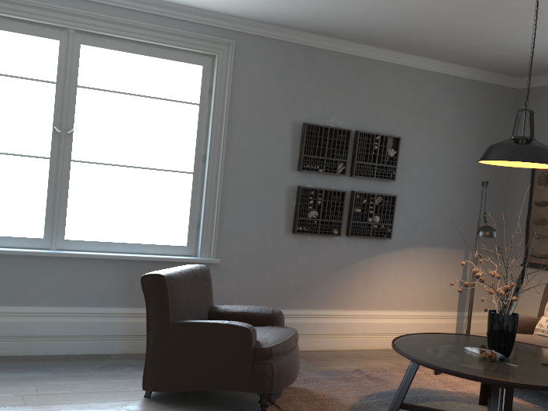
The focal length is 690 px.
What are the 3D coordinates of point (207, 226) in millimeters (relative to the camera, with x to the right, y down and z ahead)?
(-545, 175, 5616)

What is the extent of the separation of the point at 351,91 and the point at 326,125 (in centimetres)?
40

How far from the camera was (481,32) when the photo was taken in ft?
17.5

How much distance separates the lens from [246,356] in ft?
13.4

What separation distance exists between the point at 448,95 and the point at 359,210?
150cm

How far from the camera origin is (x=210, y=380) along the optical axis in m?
4.14

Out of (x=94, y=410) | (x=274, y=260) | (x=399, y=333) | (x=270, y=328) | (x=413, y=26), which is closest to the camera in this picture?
(x=94, y=410)

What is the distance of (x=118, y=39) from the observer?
5294 millimetres

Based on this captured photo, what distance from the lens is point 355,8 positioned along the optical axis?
4.99m

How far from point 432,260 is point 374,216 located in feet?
2.80

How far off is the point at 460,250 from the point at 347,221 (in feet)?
4.47

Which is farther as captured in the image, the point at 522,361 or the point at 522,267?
the point at 522,267

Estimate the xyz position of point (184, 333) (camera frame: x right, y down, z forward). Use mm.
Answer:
(-550, 785, 4185)

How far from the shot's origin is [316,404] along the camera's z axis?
445 cm

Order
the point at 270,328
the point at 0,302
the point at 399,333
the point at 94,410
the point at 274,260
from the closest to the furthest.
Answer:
the point at 94,410
the point at 270,328
the point at 0,302
the point at 274,260
the point at 399,333

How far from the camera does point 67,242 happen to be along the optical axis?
5.18 meters

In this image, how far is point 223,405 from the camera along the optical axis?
14.1 ft

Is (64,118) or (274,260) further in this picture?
(274,260)

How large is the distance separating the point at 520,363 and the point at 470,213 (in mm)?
2961

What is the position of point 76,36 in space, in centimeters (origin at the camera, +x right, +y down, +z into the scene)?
(-147, -125, 513)

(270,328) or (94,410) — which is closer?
(94,410)

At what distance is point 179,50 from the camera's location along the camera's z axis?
5507 millimetres

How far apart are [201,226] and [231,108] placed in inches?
39.5
